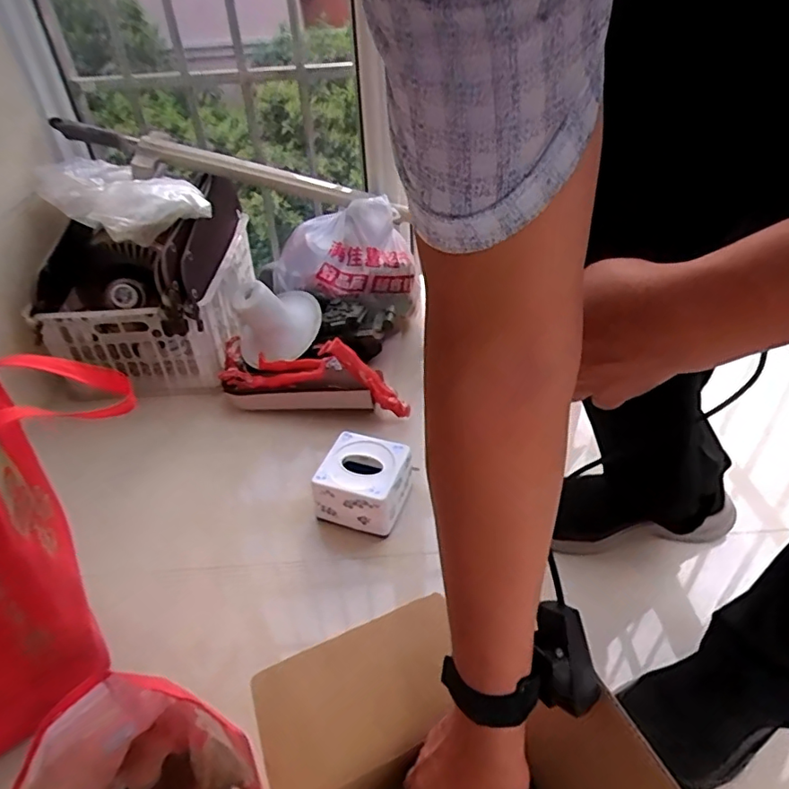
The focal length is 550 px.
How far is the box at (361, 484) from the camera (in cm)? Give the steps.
Edge pixels: (315, 472), (407, 497)
True size ~ 13.1 cm
Size in the image = sqrt((407 - 315)**2 + (497 - 472)**2) = 95 px
Depth = focal length * true size / size in the image = 550 * 13.1 / 95 = 75.8 cm
